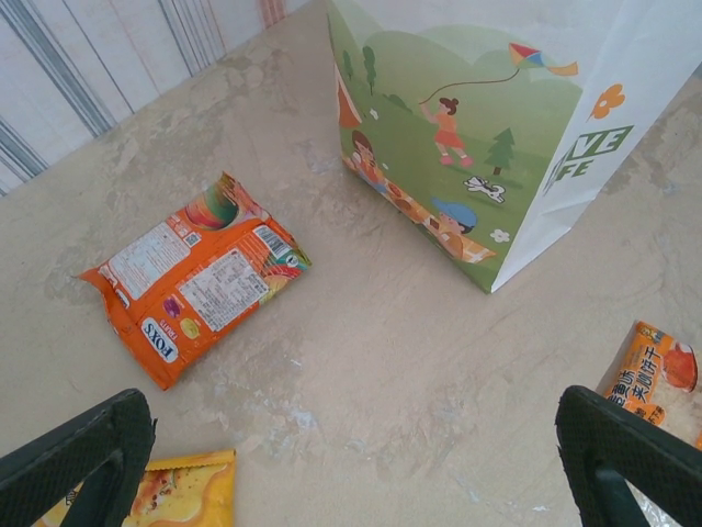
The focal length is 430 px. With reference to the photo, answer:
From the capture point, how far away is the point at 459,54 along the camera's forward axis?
0.690ft

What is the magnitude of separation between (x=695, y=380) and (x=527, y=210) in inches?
7.41

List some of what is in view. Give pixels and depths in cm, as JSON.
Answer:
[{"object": "orange packet", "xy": [197, 280], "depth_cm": 35.9}]

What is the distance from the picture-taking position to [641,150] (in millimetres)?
438

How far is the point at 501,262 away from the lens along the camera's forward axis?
32.7cm

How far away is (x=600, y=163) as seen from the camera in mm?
305

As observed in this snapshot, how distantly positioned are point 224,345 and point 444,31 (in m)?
0.281

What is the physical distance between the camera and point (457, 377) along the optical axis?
13.23 inches

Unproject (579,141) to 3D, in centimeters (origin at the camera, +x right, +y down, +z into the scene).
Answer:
(14.8, -7.6, 26.9)

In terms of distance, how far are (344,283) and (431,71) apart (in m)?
0.201

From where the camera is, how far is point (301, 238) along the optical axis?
1.333 feet

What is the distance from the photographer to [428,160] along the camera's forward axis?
0.287 meters

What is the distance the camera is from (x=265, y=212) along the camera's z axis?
40.2 cm

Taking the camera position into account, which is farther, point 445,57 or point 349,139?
point 349,139

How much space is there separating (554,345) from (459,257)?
0.342 ft

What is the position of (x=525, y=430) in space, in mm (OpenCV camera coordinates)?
(133, 126, 314)

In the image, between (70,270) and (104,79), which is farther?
(104,79)

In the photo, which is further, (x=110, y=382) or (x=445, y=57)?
(x=110, y=382)
